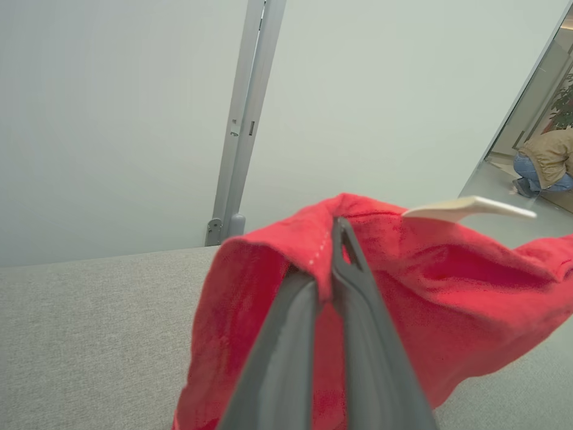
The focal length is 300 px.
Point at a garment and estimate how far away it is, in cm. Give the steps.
Location: (555, 150)
Opposite edges: (550, 132), (562, 176)
Apparent span = sqrt((562 - 550)^2 + (176 - 132)^2) = 46 px
Physical span ≈ 41.0 cm
Distance from the camera = focal length * physical span / apparent span = 300 * 41.0 / 46 = 267.4 cm
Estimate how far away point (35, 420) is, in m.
0.22
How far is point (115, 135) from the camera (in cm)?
44.9
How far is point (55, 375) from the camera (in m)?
0.25
